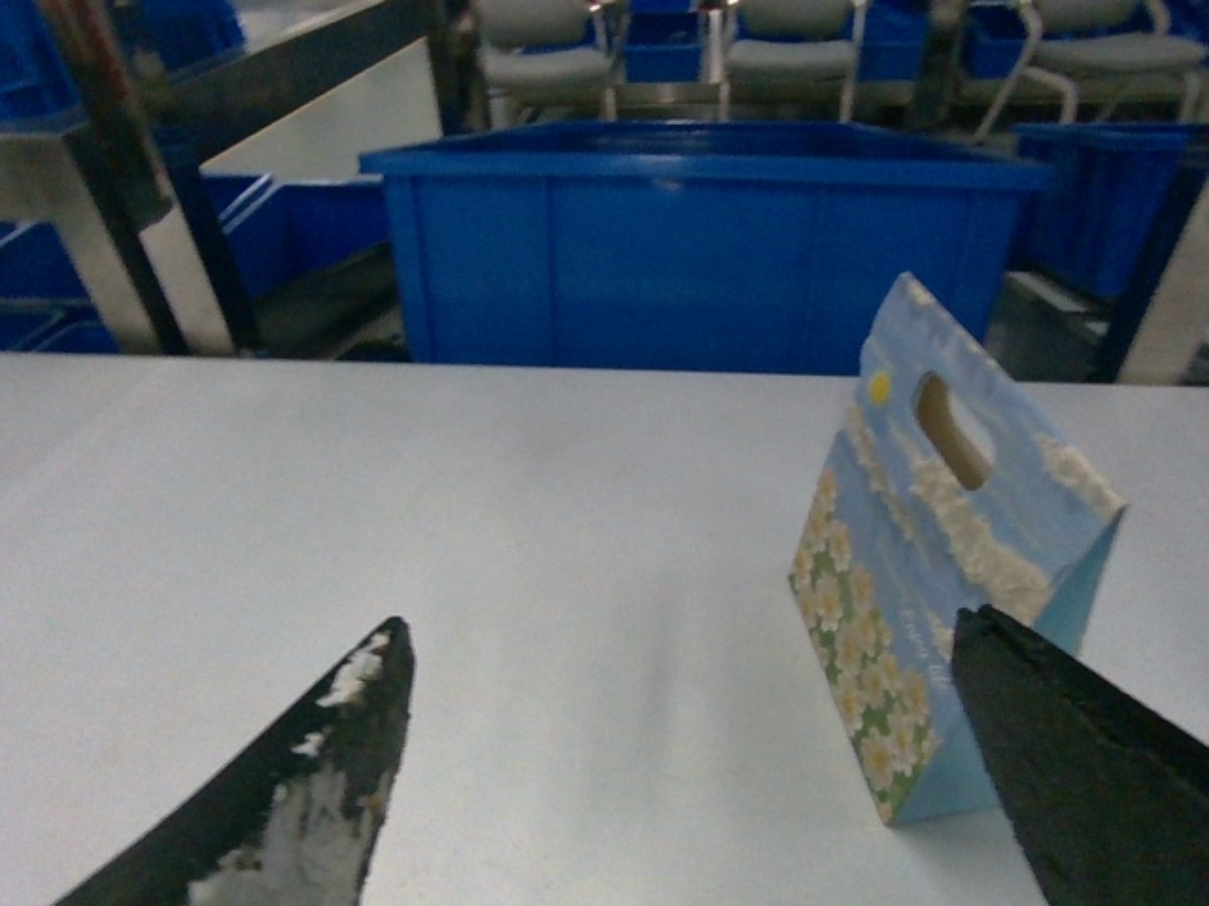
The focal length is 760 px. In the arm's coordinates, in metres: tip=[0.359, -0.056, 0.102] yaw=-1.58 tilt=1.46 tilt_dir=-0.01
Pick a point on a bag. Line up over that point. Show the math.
Bag: pixel (943, 565)
Going straight down, the gripper lands: below the image
Offset right in the image ≈ 0.088 m
Offset up in the image ≈ 0.102 m
Image right, in the arm's axes = (cos(yaw), sin(yaw)) = (cos(-1.58), sin(-1.58)) = (-0.009, -1.000)
Image up, in the arm's axes = (-sin(yaw), cos(yaw)) = (1.000, -0.009)
Move = offset right · image right + offset up · image up = 0.088 · (-0.009, -1.000) + 0.102 · (1.000, -0.009) = (0.101, -0.089) m
Goal = tip + move = (0.359, -0.056) + (0.101, -0.089) = (0.460, -0.145) m
Length of the move = √(0.101² + (-0.089)²) = 0.135 m
Lined up before moving (within 0.02 m)? 0.135 ≥ 0.02, so no
